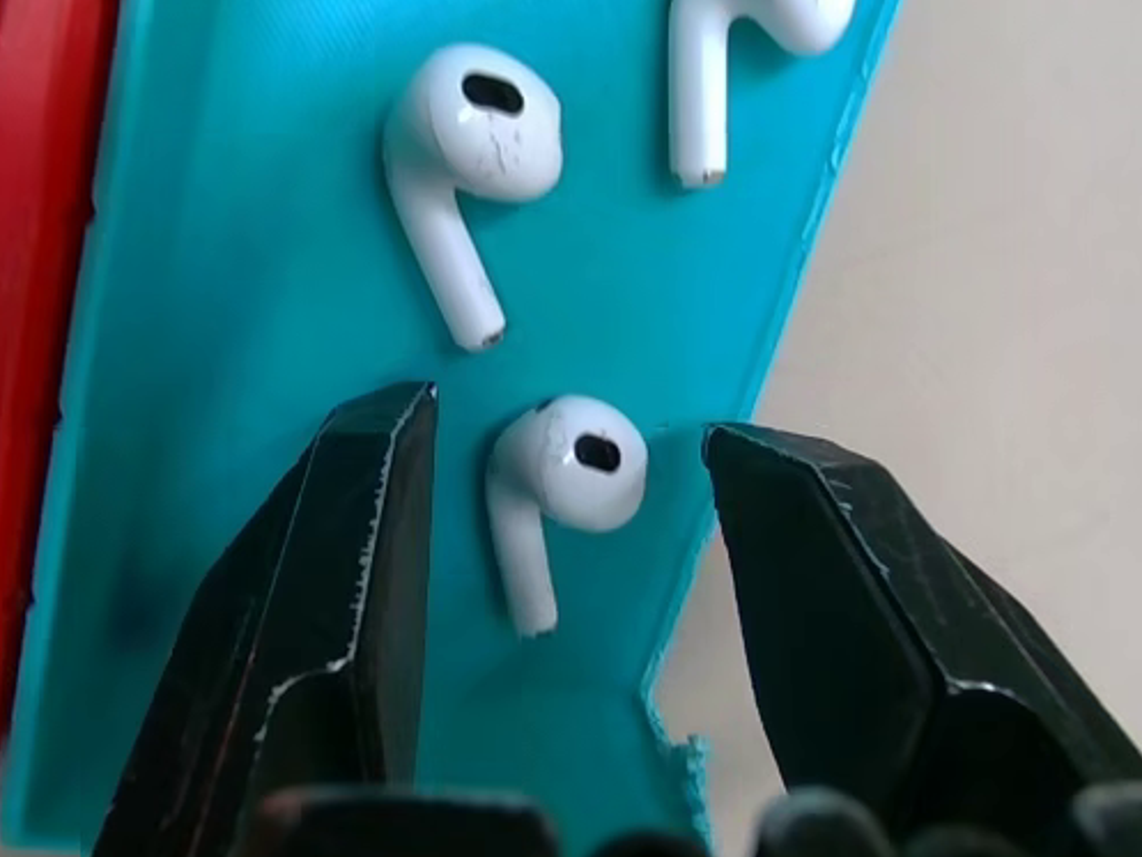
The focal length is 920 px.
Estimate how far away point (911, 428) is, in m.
0.12
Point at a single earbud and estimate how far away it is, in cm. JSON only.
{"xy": [559, 483], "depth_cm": 9.7}
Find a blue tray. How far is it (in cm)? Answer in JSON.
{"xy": [249, 302], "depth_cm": 9.4}
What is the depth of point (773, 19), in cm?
9.1
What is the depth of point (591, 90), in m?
0.10
